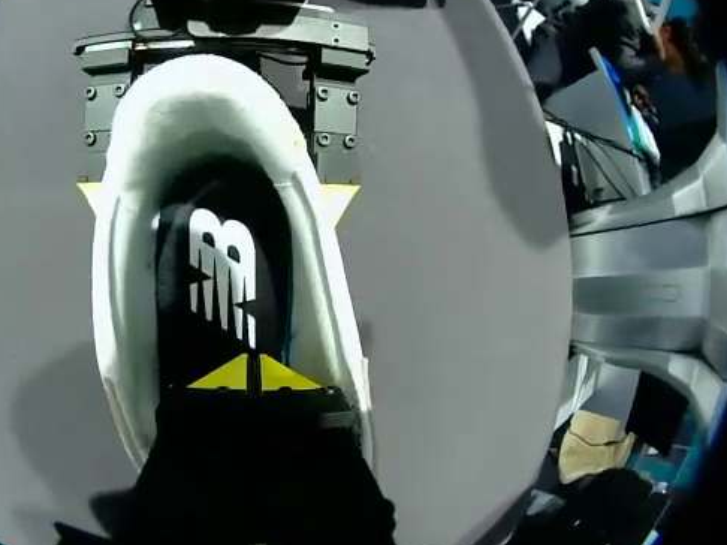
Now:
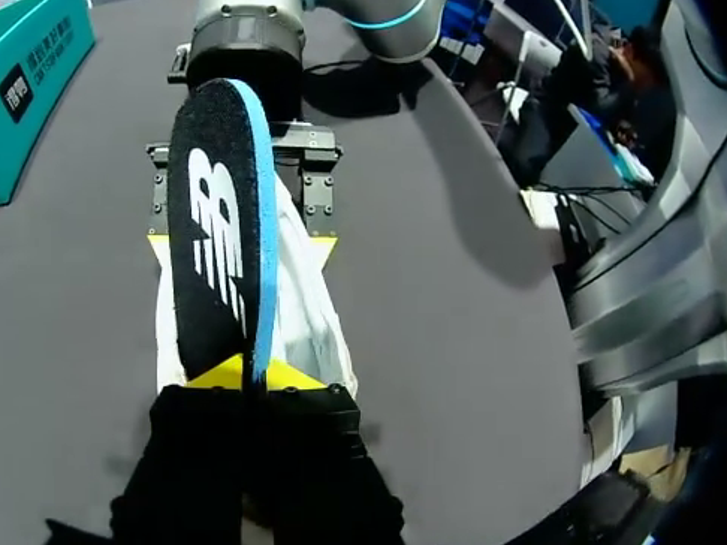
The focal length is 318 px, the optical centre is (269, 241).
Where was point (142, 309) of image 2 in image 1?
[94, 266]
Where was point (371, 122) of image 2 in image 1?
[394, 13]
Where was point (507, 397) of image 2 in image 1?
[504, 368]
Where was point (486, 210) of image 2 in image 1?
[516, 149]
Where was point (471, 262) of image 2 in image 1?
[496, 211]
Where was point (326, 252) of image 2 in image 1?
[343, 203]
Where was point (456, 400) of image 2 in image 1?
[457, 371]
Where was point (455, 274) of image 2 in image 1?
[478, 225]
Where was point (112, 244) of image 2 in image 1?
[50, 178]
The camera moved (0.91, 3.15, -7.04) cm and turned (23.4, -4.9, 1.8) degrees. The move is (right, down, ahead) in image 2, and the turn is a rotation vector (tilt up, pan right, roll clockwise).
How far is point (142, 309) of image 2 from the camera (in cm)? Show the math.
In image 1: (94, 266)
Lens distortion: too large to triangulate
Depth by eye ≈ 22.1 cm
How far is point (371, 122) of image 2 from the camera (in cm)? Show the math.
In image 1: (394, 13)
Lens distortion: too large to triangulate
Depth by eye ≈ 33.7 cm
